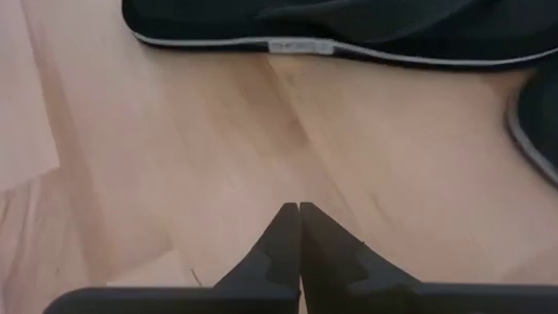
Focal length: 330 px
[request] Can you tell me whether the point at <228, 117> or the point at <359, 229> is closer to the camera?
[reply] The point at <359, 229>
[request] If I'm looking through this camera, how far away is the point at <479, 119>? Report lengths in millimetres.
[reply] 194 millimeters
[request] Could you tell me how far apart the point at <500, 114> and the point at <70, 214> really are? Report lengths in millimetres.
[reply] 254 millimeters
